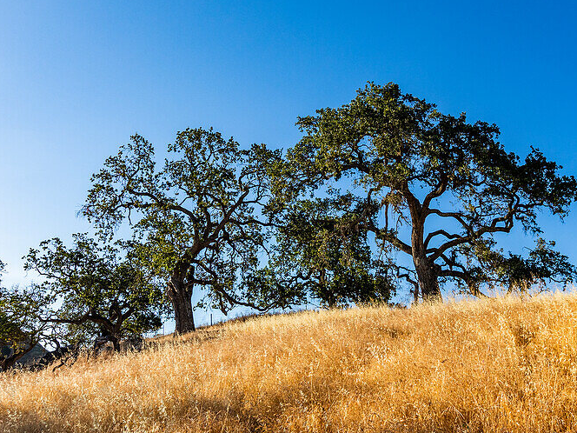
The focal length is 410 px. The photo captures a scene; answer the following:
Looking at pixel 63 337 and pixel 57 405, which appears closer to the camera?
pixel 57 405

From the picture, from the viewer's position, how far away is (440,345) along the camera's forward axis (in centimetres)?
645

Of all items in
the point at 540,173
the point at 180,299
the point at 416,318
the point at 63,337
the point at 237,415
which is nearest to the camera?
the point at 237,415

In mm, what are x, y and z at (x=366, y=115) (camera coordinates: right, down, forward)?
(3288, -4206, 16648)

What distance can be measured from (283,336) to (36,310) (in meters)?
17.5

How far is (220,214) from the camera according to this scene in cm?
2096

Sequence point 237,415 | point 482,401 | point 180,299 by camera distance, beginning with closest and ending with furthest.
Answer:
1. point 482,401
2. point 237,415
3. point 180,299

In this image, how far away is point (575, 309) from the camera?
6.74 meters

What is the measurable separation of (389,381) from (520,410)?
6.31ft

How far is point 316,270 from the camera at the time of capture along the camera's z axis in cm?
2093

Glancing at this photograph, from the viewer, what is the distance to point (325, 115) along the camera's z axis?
58.6ft

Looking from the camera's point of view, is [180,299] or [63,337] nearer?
[180,299]

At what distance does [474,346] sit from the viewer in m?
6.11

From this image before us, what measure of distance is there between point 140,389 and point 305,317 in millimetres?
7963

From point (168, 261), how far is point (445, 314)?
13480mm

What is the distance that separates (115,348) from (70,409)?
14.7 meters

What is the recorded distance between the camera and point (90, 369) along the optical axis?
11.3m

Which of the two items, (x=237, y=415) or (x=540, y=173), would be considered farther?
(x=540, y=173)

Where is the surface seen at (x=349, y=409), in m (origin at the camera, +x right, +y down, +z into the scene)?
(0.76, 2.30, 4.93)

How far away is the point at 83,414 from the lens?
6252mm

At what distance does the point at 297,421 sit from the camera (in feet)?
16.3

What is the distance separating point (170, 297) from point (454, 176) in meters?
14.2

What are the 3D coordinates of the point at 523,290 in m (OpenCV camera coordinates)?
(5.60, 1.76, 9.27)
